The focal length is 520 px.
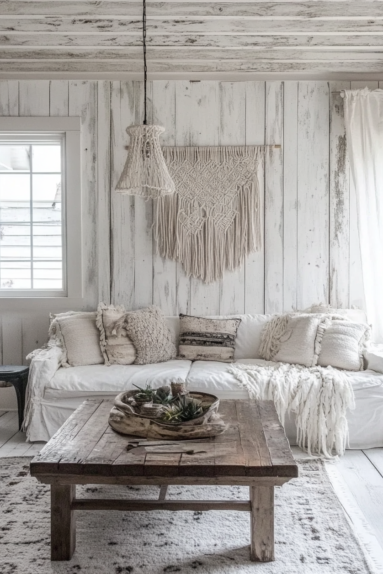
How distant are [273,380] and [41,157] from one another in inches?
100.0

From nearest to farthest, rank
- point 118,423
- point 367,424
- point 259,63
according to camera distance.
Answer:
1. point 118,423
2. point 367,424
3. point 259,63

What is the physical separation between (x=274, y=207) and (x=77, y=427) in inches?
96.5

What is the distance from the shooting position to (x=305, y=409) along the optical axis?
3047mm

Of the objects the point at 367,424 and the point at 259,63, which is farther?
the point at 259,63

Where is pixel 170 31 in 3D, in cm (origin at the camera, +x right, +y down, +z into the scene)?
(-13, -161, 327)

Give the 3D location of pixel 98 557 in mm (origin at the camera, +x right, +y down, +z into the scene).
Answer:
(-343, 1004, 1930)

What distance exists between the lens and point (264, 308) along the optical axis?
13.3ft

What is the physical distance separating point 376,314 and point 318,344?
2.34 feet

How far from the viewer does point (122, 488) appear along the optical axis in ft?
8.46

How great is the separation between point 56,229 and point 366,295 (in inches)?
96.6

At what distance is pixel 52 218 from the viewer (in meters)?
4.15

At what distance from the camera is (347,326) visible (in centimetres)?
346

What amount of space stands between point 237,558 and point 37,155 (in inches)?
131

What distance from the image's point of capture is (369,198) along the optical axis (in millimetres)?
3846

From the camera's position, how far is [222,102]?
4.00 m

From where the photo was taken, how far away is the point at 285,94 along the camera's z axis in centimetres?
399

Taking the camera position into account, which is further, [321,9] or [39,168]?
[39,168]

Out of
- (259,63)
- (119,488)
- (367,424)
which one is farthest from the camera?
(259,63)

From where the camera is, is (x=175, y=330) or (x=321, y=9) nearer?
(x=321, y=9)

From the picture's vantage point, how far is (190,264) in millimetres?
4027

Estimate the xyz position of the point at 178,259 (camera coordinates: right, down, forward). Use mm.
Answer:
(-104, -213, 4027)

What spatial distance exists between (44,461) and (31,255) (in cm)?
262
